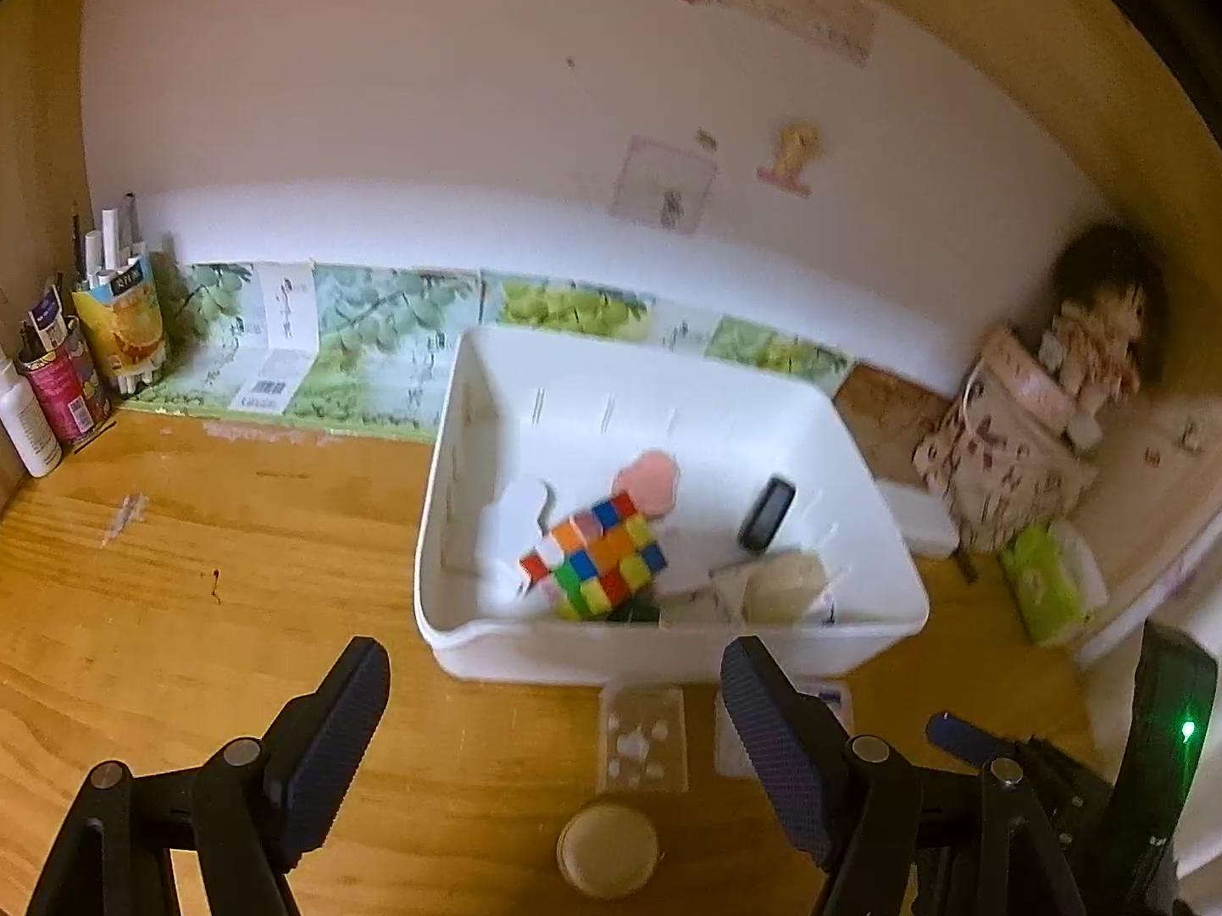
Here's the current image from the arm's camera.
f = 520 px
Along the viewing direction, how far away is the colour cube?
approx. 10.9 inches
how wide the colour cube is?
approx. 2.7 inches
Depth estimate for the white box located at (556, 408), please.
approx. 16.6 inches
